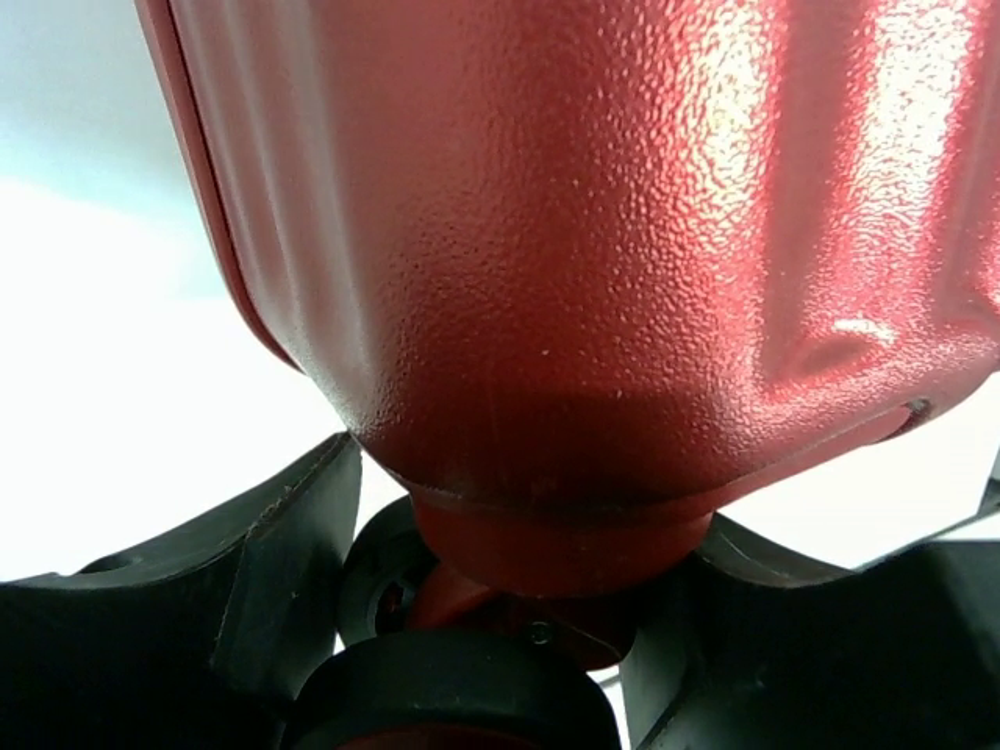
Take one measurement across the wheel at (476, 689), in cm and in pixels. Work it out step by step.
True size ≈ 4.2 cm
Edge pixels: (303, 689), (599, 689)
Apparent size = 599 − 303 = 296 px
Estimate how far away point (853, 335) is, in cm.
6.6
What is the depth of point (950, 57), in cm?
5.4
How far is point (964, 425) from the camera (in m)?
0.63
